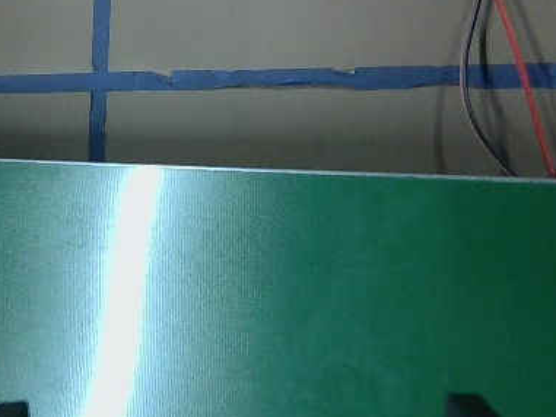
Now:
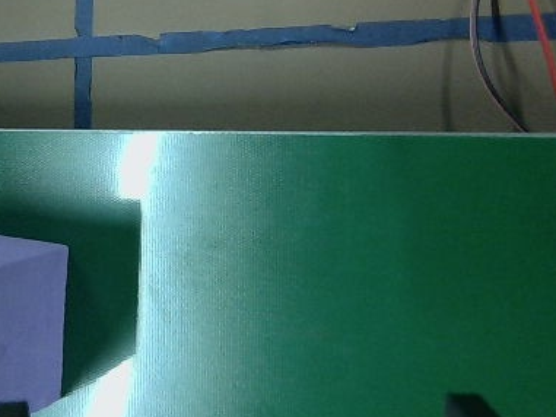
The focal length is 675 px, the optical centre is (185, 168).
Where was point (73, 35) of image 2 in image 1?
[89, 70]
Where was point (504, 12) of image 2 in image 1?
[491, 61]
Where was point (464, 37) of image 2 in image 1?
[455, 83]
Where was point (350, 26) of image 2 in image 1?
[351, 70]
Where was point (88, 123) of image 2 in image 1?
[102, 155]
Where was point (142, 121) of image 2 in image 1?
[153, 153]
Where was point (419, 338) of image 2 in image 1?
[411, 363]
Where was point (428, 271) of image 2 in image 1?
[419, 302]
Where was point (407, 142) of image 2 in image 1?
[402, 183]
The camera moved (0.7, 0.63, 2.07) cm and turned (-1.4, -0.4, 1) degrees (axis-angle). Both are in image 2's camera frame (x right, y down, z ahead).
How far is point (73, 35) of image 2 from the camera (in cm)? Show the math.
In image 1: (89, 70)
Lens distortion: small
Without the rotation = (89, 70) rotated by (1.4, 0.4, -1) degrees = (92, 55)
Parallax in y = 55 − 35 = 20 px
Pixels from centre = 55 − 168 = -113 px
Depth = (focal length × move down − pixels from centre × move ahead) / parallax = (675 × 0.63 − (-113) × 2.07) / 20 = (425.25 − (-233.91)) / 20 = 659.16 / 20 = 33.0 cm
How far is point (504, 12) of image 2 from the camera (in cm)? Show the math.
In image 1: (491, 61)
Lens distortion: small
Without the rotation = (491, 61) rotated by (1.4, 0.4, -1) degrees = (496, 38)
Parallax in y = 38 − 12 = 26 px
Pixels from centre = 38 − 168 = -130 px
Depth = (focal length × move down − pixels from centre × move ahead) / parallax = (675 × 0.63 − (-130) × 2.07) / 26 = (425.25 − (-269.1)) / 26 = 694.35 / 26 = 26.7 cm
